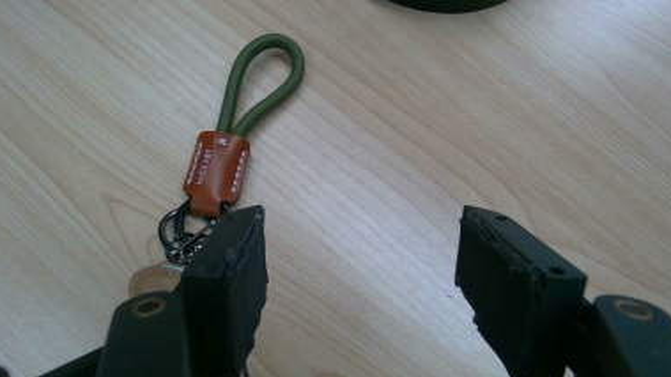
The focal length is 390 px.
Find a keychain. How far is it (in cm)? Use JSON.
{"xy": [213, 181], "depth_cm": 17.6}
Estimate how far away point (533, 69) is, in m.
0.218
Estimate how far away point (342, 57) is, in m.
0.212
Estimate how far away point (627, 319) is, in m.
0.062
